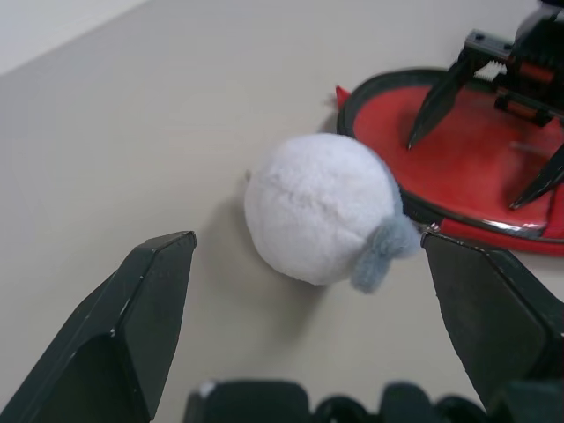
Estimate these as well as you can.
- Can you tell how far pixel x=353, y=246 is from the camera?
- 14.5 cm
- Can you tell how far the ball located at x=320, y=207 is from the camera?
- 14.1 cm
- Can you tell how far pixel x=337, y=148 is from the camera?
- 15.4 cm
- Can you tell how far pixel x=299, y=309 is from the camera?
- 18.5 cm
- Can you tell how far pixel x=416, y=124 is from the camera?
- 24.7 cm
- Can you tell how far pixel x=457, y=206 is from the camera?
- 21.7 cm
